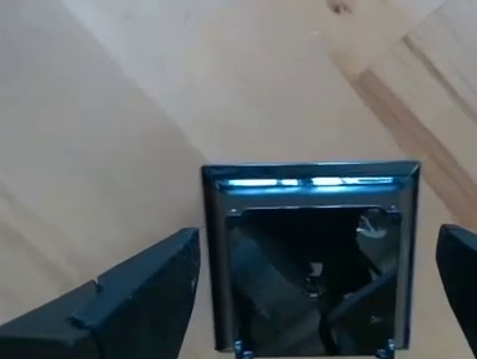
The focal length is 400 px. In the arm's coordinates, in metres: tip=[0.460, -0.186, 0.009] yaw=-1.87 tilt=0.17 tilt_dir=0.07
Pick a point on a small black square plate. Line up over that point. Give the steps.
Small black square plate: at (310, 222)
Spot straight below the gripper: (324, 238)
Gap right in the picture ≈ -0.004 m
Gap up in the picture ≈ 0.005 m
Picture right, in the arm's axes = (cos(yaw), sin(yaw)) = (cos(-1.87), sin(-1.87)) = (-0.295, -0.956)
Picture up, in the arm's axes = (-sin(yaw), cos(yaw)) = (0.956, -0.295)
Move = gap right × picture right + gap up × picture up = -0.004 × (-0.295, -0.956) + 0.005 × (0.956, -0.295) = (0.006, 0.002) m
Goal = tip + move = (0.460, -0.186) + (0.006, 0.002) = (0.466, -0.184) m
Length of the move = √(0.006² + 0.002²) = 0.006 m
Lined up before moving (within 0.02 m)? 0.006 < 0.02, so yes
